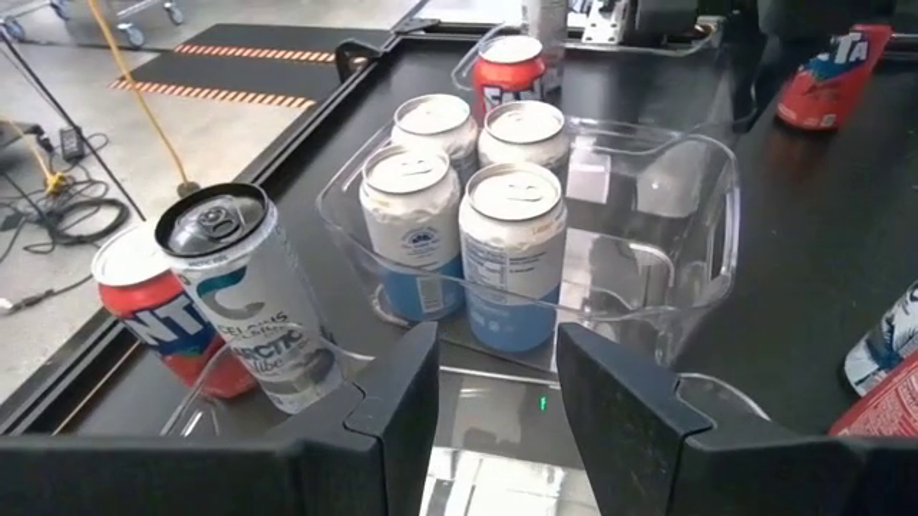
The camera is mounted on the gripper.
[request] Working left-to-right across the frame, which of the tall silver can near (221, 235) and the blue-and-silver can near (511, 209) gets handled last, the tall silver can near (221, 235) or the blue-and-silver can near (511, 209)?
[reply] The blue-and-silver can.
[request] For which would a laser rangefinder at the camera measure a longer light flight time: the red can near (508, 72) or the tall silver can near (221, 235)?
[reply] The red can.
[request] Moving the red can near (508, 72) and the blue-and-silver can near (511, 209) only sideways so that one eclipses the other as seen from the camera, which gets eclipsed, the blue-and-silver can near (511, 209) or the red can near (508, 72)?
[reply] The red can.
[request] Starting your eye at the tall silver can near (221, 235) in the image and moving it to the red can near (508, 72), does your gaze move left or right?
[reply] Right.
